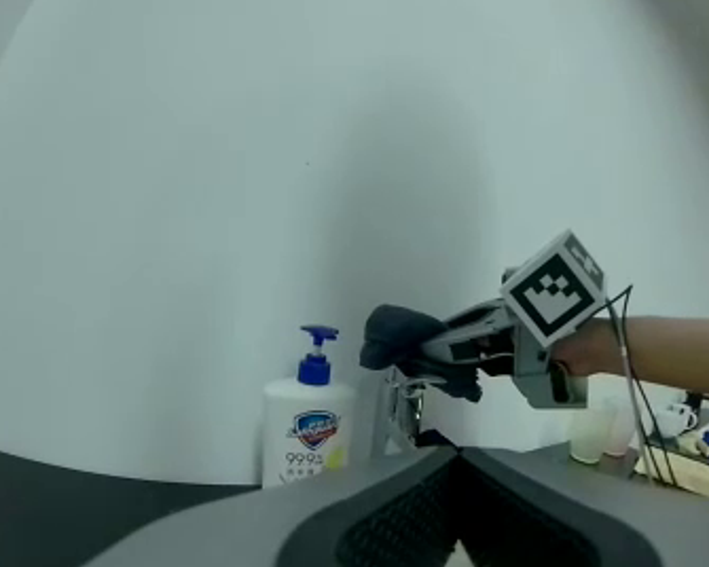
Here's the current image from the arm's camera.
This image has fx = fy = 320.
**Question:** Between the surface at (676, 400) and the surface at (627, 280), how far is it in centimeters?
**Answer:** About 66.8 centimeters.

**Question:** Which is closer to where the photo was taken from, the surface at (271, 113) or the surface at (627, 280)?
**Answer:** The surface at (271, 113).

**Question:** Depth ordering question: the surface at (578, 189) in front of the surface at (261, 121) relative to the camera? Reply YES or NO.
**Answer:** NO.

**Question:** i need the depth for the surface at (354, 280)
(in centimeters)
**Answer:** About 40.2 centimeters.

**Question:** Am I right that the surface at (644, 257) is closer to the camera than the surface at (676, 400), or not? Reply YES or NO.
**Answer:** YES.

**Question:** In three-dimensional space, how far apart are the surface at (578, 189) and the surface at (354, 280) in centimeters?
**Answer:** About 48.4 centimeters.

